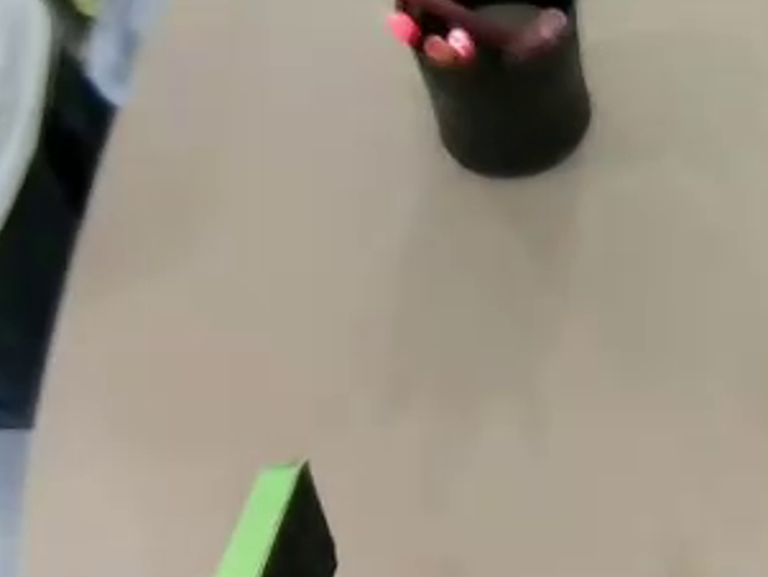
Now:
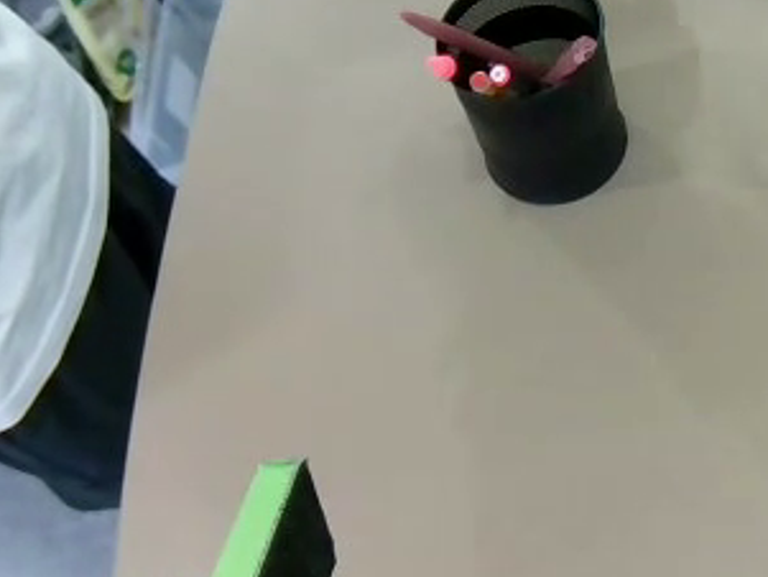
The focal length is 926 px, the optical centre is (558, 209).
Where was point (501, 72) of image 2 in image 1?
[460, 38]
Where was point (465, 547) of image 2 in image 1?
[381, 529]
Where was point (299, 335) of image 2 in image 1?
[231, 289]
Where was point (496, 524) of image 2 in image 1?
[415, 509]
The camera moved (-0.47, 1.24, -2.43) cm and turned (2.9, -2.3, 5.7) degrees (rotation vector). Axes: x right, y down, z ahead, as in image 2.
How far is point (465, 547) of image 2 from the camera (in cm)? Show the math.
Same point in image 1: (381, 529)
Lens distortion: too large to triangulate
Depth by eye ≈ 42.5 cm
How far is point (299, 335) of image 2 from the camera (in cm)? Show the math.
Same point in image 1: (231, 289)
Lens distortion: too large to triangulate
Depth by eye ≈ 49.6 cm
